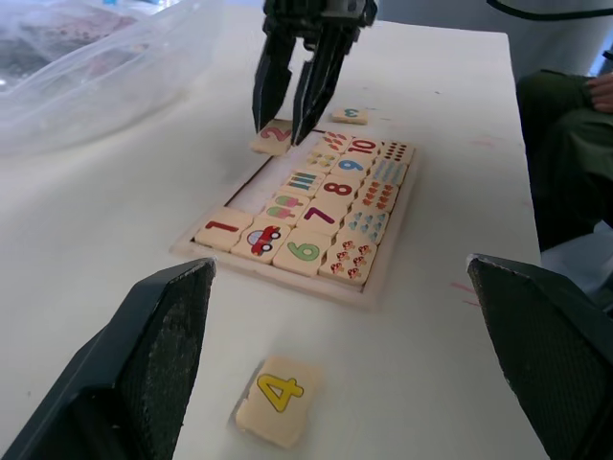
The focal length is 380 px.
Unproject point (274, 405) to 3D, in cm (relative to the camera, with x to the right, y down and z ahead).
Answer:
(-1.4, 7.6, 16.3)

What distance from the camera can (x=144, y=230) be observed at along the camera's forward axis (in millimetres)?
255

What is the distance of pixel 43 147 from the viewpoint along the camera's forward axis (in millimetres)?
338

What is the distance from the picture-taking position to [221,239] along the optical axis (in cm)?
24.5

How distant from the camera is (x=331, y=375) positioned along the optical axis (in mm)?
178

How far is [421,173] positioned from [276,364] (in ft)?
0.686

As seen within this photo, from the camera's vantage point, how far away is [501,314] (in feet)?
0.283

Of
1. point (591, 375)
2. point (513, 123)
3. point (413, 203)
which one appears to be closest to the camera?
point (591, 375)

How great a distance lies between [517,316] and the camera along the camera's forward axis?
80mm

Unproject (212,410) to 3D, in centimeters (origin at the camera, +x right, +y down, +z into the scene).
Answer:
(-4.1, 7.9, 16.4)

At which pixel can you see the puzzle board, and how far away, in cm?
(378, 287), 22.0 cm

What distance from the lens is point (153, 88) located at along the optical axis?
0.434 m

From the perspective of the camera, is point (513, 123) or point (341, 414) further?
point (513, 123)

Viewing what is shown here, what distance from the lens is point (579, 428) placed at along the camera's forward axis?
0.062 meters

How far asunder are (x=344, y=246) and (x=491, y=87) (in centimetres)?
37.7

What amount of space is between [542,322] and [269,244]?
184 mm

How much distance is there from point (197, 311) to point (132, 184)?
0.244 m

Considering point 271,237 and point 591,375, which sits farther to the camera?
point 271,237
